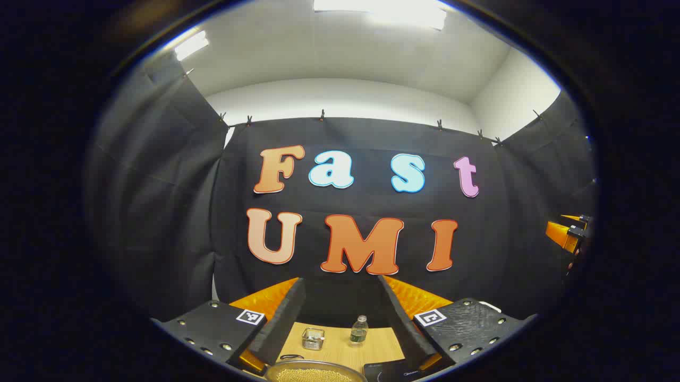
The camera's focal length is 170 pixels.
> how far away is the surface at (426, 148) from the surface at (436, 291)
Measure in centimetres.
72.2
> Which is the more faraway one, the surface at (304, 214) or the surface at (383, 266)?
surface at (304, 214)
> Can you tell how far the surface at (415, 171) is from the camera? Measure in centimetres.
67.4
> What's the range from the camera to the surface at (375, 226)? Measure in centimetres.
62.3
> From the camera, how far is the surface at (426, 148)? Measure in centimetres.
71.0
> Given the surface at (408, 157) and the surface at (436, 291), return the one farther from the camera.
surface at (408, 157)
> Give me the direct distance from the surface at (415, 171) to the surface at (375, 226). Measure in centimetres.
31.6
> If you stretched a string from the surface at (383, 266) straight to the surface at (304, 214), how long would it be? Measure in centimetres.
39.0
